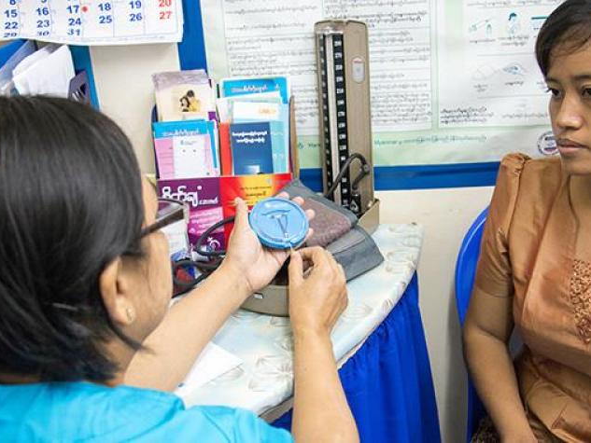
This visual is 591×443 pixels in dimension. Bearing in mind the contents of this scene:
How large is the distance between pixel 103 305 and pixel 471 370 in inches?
34.3

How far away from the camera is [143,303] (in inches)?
31.5

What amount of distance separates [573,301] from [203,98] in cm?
85

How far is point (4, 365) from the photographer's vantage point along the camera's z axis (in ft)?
2.39

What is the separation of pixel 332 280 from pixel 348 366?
0.15m

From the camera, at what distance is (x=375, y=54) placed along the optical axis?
1.56m

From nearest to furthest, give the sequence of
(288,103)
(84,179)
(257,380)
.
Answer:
(84,179), (257,380), (288,103)

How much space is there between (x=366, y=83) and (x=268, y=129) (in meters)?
0.23

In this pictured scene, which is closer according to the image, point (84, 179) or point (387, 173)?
point (84, 179)

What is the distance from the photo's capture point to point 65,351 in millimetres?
713

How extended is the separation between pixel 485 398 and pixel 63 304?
896mm

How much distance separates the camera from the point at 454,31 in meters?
1.52

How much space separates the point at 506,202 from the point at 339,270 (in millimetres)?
343

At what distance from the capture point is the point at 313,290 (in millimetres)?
1180

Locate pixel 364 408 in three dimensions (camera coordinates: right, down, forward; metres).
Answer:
(0.12, 0.32, 1.23)

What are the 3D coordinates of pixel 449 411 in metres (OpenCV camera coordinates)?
(0.40, 0.49, 1.88)

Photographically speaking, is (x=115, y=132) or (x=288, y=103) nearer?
(x=115, y=132)

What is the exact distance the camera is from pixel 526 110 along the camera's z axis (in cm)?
156

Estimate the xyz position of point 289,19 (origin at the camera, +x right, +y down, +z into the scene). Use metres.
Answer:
(-0.01, -0.44, 1.56)

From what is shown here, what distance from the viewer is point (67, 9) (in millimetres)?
1582

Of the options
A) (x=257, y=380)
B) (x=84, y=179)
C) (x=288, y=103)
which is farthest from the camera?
(x=288, y=103)

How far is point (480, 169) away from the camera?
5.36 ft

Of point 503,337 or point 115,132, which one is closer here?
point 115,132
